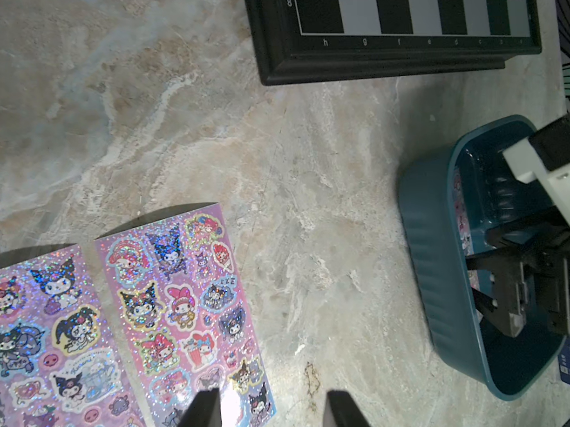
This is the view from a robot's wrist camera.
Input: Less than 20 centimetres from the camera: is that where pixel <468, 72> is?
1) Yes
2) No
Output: 2
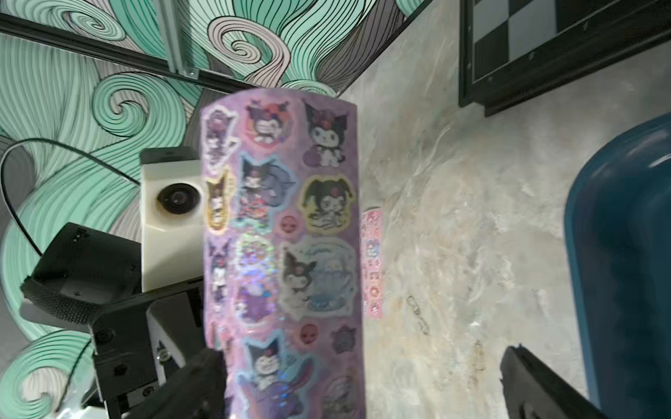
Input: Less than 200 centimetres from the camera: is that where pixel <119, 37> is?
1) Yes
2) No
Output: 1
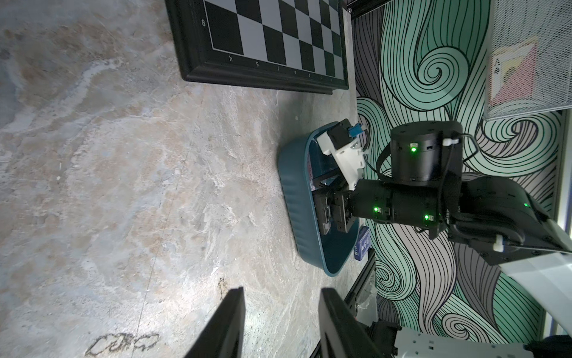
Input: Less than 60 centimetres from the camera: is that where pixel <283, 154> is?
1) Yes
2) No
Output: 1
